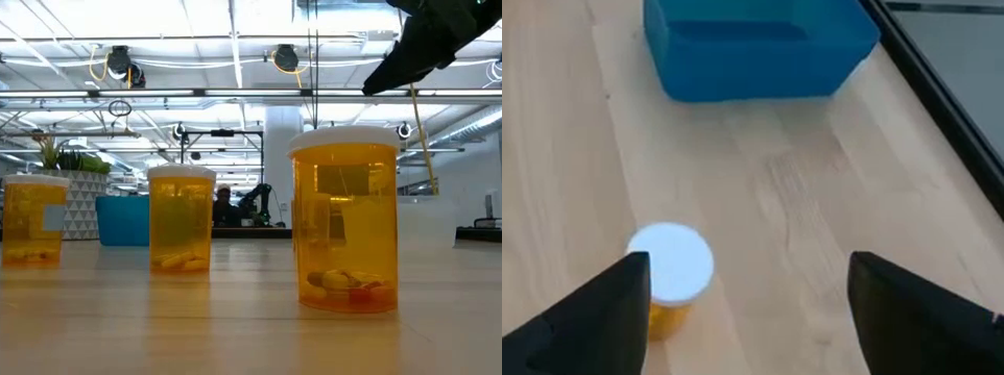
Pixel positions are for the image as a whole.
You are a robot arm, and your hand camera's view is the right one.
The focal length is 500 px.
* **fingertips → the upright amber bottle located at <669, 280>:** 14 centimeters.
